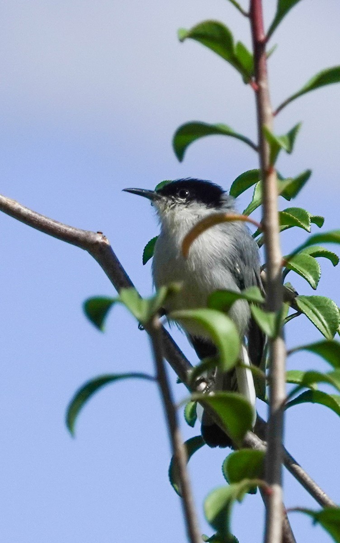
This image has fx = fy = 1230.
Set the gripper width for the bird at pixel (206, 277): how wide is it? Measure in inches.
roughly 1.4in
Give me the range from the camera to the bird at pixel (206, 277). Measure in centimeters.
Maybe 41.4cm.
